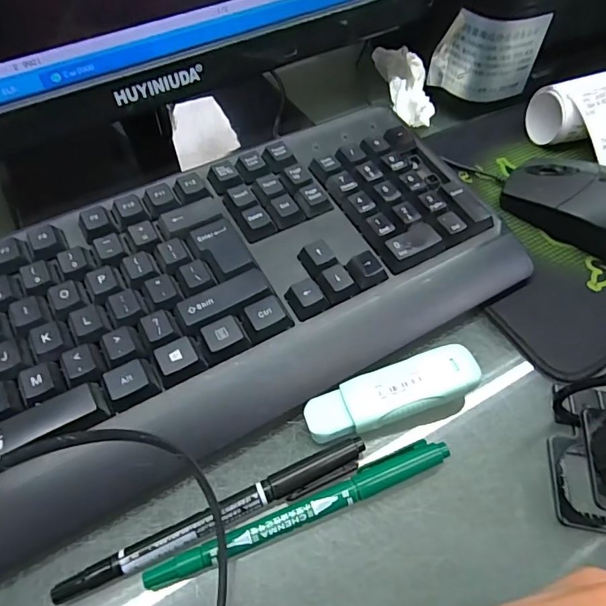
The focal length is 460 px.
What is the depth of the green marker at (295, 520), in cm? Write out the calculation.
Opposite edges: (143, 587), (446, 445)
Real size across the line of sight ≈ 14.6 cm
Size in the image = √((446 - 143)² + (587 - 445)²) = 335 px
Distance = focal length × real size / size in the image = 460 × 14.6 / 335 = 20.0 cm
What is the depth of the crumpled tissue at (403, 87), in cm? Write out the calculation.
Opposite edges: (392, 49), (425, 127)
Real size across the line of sight ≈ 7.0 cm
Size in the image = √((425 - 392)² + (127 - 49)²) = 85 px
Distance = focal length × real size / size in the image = 460 × 7.0 / 85 = 37.9 cm
